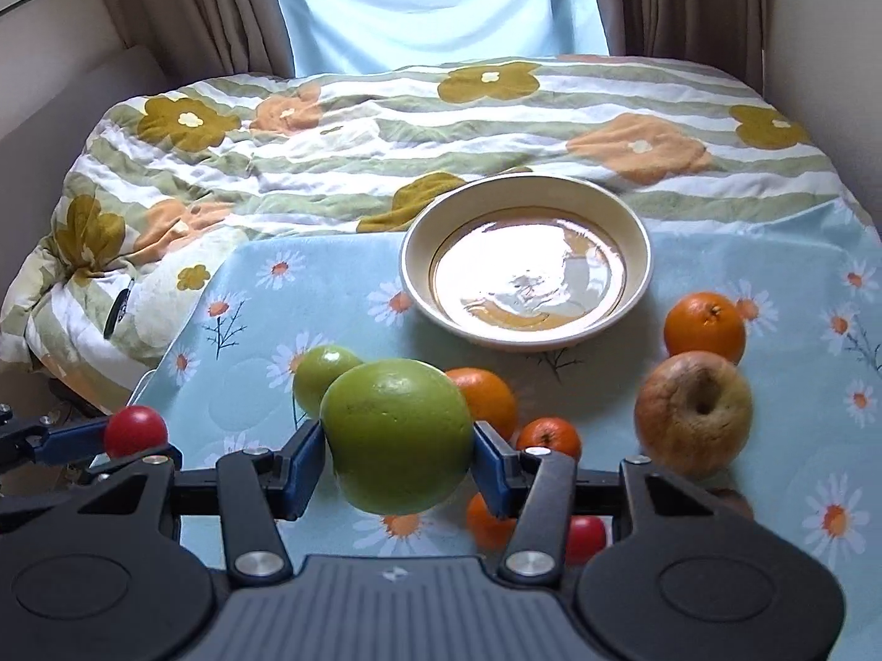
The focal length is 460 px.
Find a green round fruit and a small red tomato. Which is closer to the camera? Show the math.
Green round fruit: pixel (395, 419), depth ≈ 11.7 cm
Small red tomato: pixel (135, 430), depth ≈ 17.5 cm
Compare the depths: 11.7 < 17.5
Closer to the camera: green round fruit
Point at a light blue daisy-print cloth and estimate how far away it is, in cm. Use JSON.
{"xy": [310, 296], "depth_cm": 41.3}
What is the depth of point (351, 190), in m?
0.879
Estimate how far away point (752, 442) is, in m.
0.221
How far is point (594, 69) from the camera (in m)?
0.978
